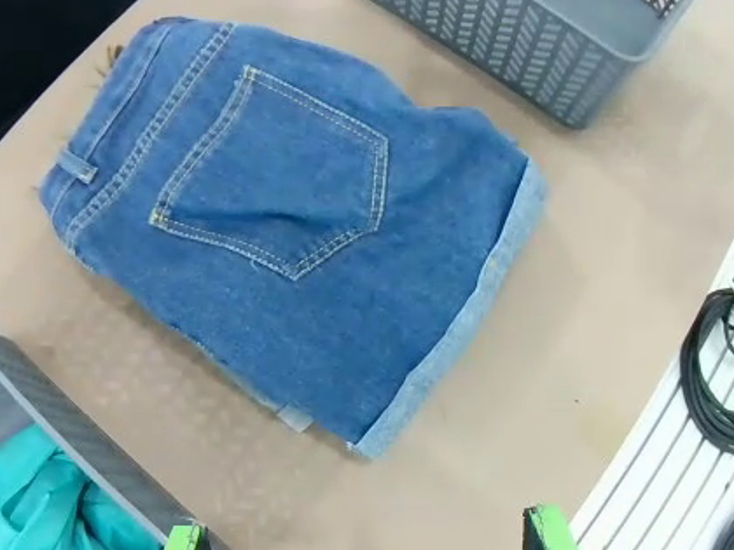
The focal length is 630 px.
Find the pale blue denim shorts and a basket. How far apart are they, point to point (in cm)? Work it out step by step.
Pale blue denim shorts: at (324, 229), depth ~ 40.2 cm
Basket: at (549, 20), depth ~ 40.7 cm
Gap across the image ~ 23.0 cm
Depth gap = 40.7 - 40.2 = 0.5 cm
Total distance = sqrt(gap across the image**2 + depth gap**2) = sqrt(23.0**2 + 0.5**2) = 23.0 cm
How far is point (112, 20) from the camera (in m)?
0.650
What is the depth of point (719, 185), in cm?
50.7
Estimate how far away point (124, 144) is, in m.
0.415
